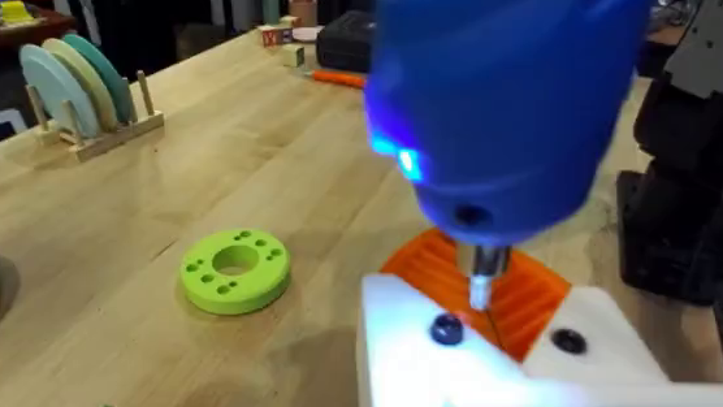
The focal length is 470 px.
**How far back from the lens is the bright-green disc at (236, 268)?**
40.3 centimetres

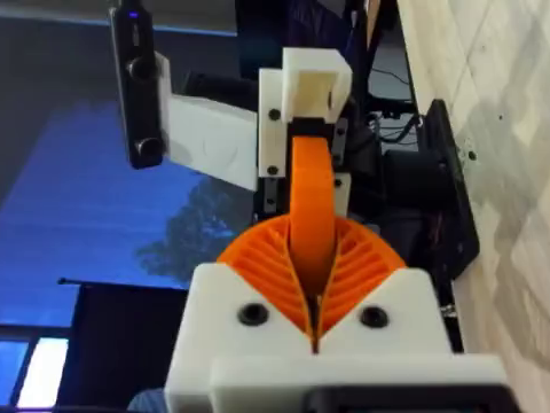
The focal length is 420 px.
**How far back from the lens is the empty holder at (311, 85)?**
22.3 centimetres

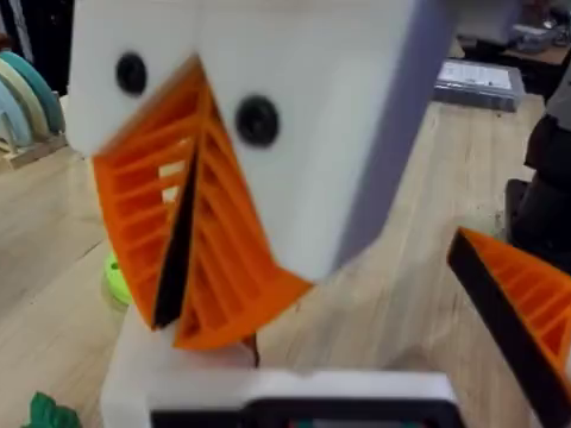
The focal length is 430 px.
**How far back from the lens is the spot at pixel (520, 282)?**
17.1 centimetres

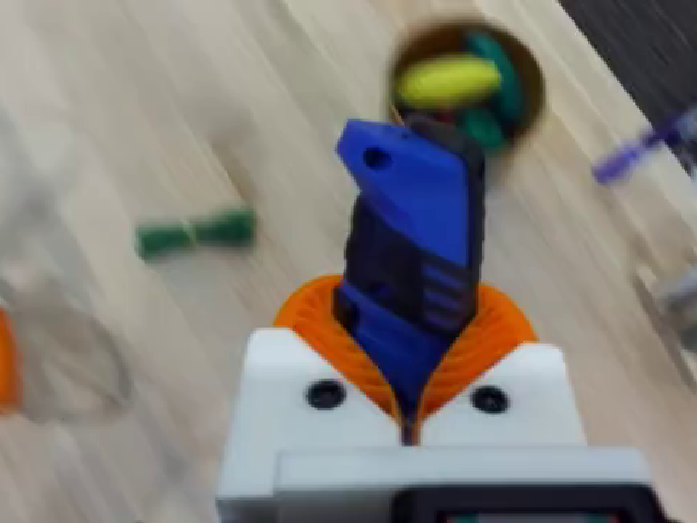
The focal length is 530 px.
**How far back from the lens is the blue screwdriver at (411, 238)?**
15.6 centimetres

